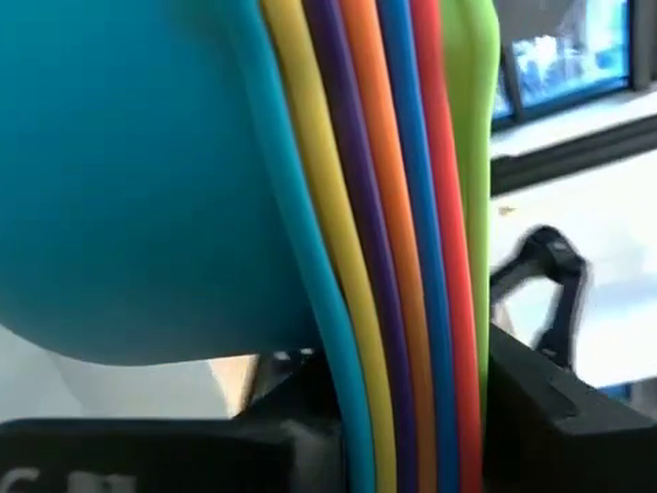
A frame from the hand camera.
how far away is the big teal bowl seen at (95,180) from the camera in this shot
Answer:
73 mm.
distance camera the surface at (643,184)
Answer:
2529 mm.
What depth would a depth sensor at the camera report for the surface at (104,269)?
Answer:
79 mm.
